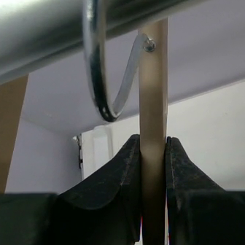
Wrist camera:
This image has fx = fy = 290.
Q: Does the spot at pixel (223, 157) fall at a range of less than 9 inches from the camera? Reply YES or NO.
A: NO.
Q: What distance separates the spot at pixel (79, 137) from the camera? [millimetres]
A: Approximately 622 millimetres.
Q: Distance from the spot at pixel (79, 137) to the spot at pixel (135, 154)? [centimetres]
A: About 51.7 centimetres.
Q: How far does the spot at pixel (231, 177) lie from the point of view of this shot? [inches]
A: Maybe 17.6 inches.
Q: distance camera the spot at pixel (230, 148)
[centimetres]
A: Its depth is about 46.0 centimetres.
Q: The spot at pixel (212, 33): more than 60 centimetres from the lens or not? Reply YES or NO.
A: NO.
